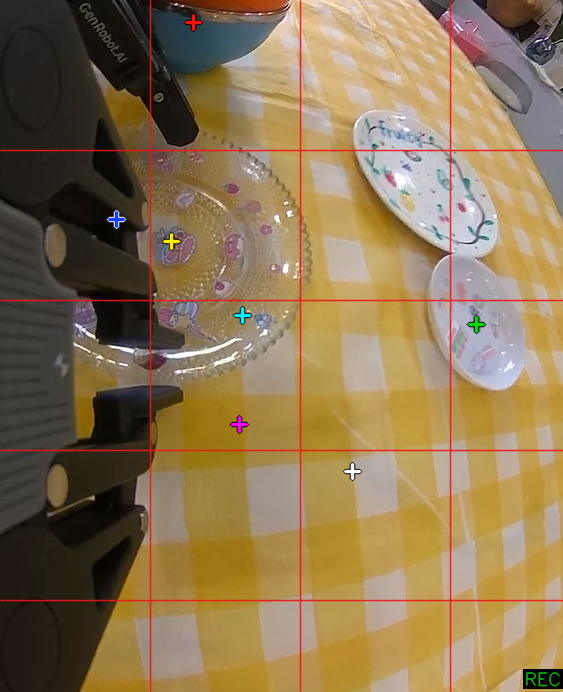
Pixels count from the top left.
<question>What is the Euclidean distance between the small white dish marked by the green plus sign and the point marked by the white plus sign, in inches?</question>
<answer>5.8</answer>
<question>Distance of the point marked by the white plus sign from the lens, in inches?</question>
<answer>7.8</answer>
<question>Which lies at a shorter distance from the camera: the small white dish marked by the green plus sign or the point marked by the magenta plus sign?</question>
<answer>point marked by the magenta plus sign</answer>
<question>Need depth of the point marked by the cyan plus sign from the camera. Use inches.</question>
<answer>6.8</answer>
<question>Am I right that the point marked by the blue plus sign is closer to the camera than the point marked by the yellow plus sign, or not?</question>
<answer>yes</answer>
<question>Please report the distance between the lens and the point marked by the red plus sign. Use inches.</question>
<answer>7.3</answer>
